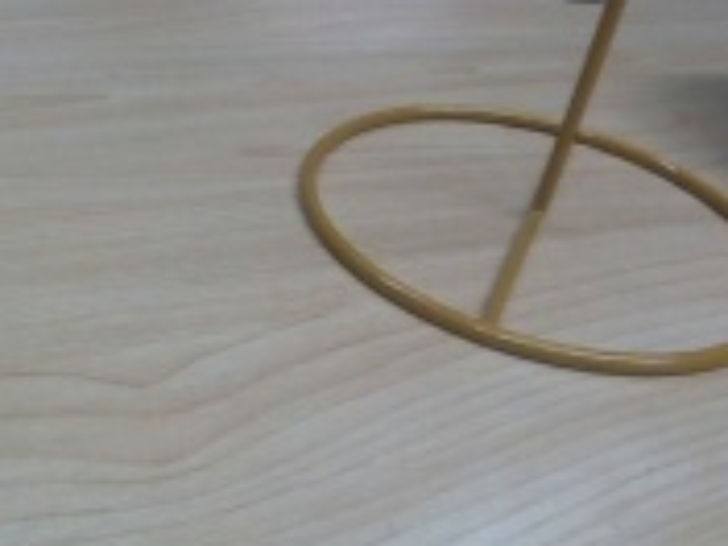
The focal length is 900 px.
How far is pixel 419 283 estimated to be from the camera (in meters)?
0.267

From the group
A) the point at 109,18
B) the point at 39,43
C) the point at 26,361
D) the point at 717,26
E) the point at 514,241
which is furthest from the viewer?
the point at 717,26

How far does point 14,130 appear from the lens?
30.2 centimetres

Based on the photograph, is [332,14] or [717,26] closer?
[332,14]

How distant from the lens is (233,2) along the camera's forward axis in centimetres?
45.5

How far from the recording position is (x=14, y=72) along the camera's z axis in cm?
34.0

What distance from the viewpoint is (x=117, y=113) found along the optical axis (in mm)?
326

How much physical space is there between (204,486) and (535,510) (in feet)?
0.238

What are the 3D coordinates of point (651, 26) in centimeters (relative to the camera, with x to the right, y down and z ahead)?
(15.9, -13.8, 53.2)

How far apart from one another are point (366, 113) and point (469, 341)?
14.4 centimetres

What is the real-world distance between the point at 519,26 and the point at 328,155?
8.31 inches

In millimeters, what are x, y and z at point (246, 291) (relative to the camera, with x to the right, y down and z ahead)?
(-33, 5, 249)

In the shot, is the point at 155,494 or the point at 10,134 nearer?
the point at 155,494

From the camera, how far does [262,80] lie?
1.233 ft

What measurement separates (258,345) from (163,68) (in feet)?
0.601

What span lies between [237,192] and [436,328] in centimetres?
8.5

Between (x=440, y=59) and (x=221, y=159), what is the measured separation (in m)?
0.158

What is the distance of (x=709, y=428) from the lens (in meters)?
0.238

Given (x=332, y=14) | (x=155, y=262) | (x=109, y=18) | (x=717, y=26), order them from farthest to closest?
1. (x=717, y=26)
2. (x=332, y=14)
3. (x=109, y=18)
4. (x=155, y=262)

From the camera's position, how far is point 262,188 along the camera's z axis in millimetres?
298

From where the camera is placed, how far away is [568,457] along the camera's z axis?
218mm

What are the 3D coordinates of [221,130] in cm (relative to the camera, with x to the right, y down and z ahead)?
(-5.3, -5.3, 33.0)

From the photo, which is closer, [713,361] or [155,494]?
[155,494]
